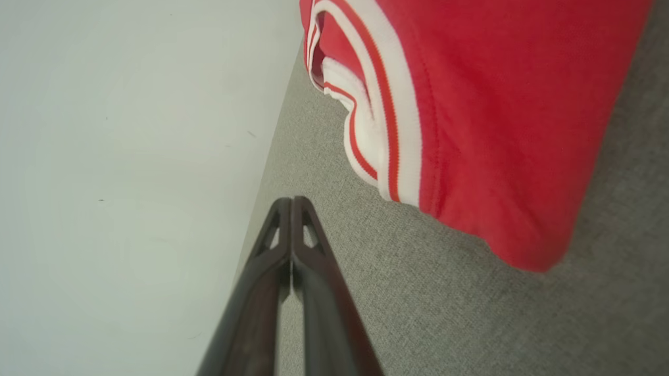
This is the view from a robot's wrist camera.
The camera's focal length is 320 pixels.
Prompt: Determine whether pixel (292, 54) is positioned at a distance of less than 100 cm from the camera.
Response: yes

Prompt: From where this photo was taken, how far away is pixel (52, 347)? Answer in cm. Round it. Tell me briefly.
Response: Maybe 61 cm.

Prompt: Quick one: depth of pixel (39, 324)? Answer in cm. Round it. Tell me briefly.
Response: Around 57 cm.

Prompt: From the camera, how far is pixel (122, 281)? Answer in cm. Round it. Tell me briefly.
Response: Pixel (122, 281) sits about 59 cm away.

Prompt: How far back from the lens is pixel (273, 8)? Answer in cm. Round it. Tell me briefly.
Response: It's 46 cm away.

